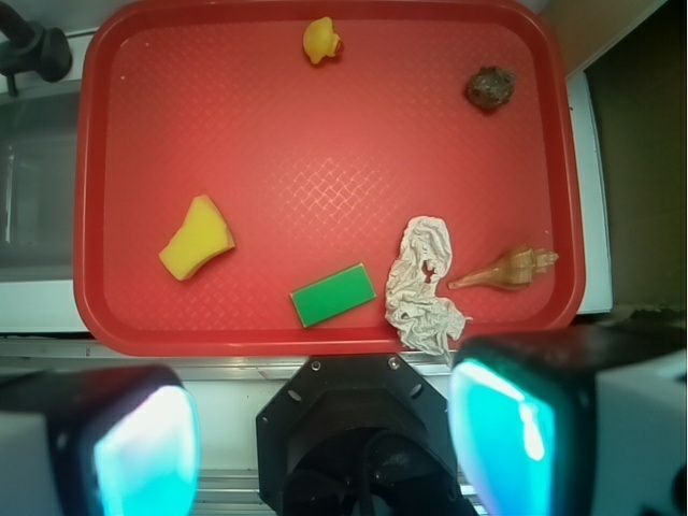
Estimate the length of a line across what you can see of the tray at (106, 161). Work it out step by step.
True size ≈ 41.3 cm
Opposite edges: (76, 178), (575, 178)
Size in pixels = 575 - 76 = 499 px
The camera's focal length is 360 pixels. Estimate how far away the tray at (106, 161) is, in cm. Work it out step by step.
Depth = focal length · true size / size in pixels = 360 · 41.3 / 499 = 29.8 cm
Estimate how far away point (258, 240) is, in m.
0.290
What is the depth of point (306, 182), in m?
0.293
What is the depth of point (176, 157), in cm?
29.3
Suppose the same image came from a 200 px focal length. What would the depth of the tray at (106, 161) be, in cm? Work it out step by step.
Depth = focal length · true size / size in pixels = 200 · 41.3 / 499 = 16.6 cm
